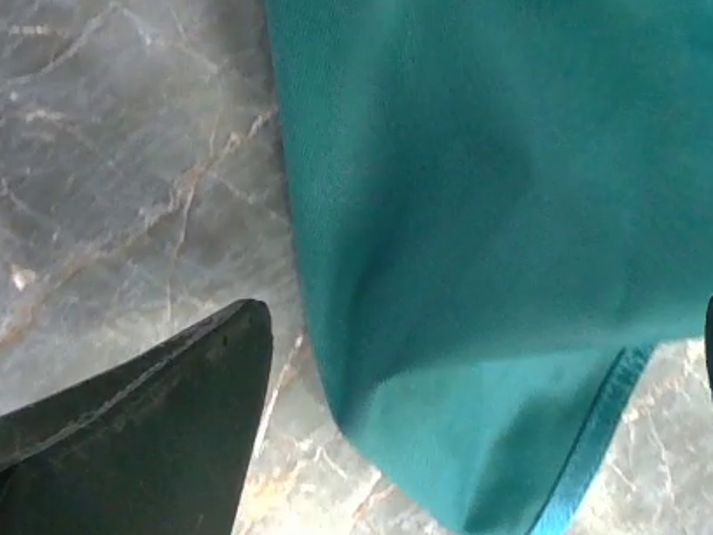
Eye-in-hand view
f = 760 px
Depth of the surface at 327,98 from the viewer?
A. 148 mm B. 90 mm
A. 148 mm
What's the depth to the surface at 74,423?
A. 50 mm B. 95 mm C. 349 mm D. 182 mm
B. 95 mm
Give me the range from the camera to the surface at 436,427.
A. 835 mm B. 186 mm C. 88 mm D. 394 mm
B. 186 mm
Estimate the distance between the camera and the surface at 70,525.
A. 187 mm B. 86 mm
B. 86 mm
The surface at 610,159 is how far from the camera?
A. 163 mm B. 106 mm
A. 163 mm
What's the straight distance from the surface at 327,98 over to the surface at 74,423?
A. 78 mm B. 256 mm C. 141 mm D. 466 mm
A. 78 mm
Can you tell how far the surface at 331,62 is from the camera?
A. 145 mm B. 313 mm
A. 145 mm
